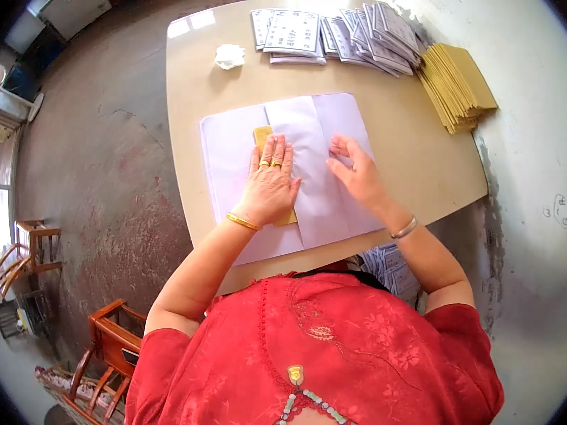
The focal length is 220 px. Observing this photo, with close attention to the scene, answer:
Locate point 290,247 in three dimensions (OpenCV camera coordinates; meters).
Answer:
(0.013, 0.064, 0.394)

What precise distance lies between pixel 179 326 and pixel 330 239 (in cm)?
30.3

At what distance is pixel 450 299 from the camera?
0.264m

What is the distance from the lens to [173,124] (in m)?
0.399

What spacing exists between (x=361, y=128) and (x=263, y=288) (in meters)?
0.353

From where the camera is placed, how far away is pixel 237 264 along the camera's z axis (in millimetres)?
389

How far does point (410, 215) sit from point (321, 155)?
7.72 inches

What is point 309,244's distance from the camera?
0.395 m

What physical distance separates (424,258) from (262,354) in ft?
0.962

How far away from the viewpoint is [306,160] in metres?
0.396

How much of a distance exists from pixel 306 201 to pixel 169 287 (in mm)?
279

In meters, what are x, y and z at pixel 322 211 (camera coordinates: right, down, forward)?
(0.072, -0.002, 0.398)

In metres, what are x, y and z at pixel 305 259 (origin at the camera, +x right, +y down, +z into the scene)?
(0.041, 0.089, 0.401)

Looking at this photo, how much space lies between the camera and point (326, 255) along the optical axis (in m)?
0.403

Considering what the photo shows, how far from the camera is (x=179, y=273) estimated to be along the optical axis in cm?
30.5

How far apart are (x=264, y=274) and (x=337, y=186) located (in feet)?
0.705

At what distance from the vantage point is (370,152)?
402mm

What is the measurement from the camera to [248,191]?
0.361m
